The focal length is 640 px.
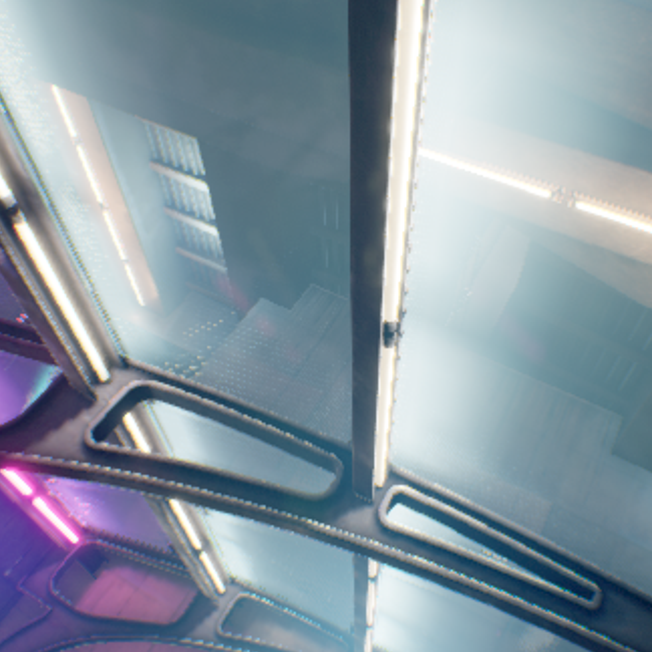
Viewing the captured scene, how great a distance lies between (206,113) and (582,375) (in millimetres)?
10921

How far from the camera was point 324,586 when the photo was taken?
539 inches

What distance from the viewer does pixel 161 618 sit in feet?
44.2

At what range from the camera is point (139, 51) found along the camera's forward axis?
1162cm

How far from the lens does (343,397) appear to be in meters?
16.4

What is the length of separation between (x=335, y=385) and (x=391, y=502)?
10997mm

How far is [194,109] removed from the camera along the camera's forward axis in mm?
12955

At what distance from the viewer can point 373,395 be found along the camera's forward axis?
4247 mm

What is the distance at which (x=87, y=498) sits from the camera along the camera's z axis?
14518mm

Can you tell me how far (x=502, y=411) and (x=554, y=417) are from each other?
1.29m

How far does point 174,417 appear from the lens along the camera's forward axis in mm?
16306

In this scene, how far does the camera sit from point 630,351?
14.2 metres

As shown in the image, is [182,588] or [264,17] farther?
[182,588]

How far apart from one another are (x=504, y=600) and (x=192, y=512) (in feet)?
18.6

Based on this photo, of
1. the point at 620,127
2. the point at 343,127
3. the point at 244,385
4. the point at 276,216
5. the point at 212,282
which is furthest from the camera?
the point at 212,282

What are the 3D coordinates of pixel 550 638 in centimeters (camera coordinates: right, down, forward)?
(453, 627, 1286)

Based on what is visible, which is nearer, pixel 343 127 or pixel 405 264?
pixel 405 264

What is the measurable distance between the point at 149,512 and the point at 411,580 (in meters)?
6.01

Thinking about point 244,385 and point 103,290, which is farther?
point 103,290

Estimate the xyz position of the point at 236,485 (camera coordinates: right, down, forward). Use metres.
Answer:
(-0.78, 1.41, 5.78)

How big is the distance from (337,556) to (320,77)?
9.76 m

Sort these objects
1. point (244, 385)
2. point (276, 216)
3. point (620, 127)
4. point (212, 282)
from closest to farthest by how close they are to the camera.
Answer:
point (620, 127)
point (276, 216)
point (244, 385)
point (212, 282)

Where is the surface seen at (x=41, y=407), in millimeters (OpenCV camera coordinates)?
(-2720, 777, 6352)
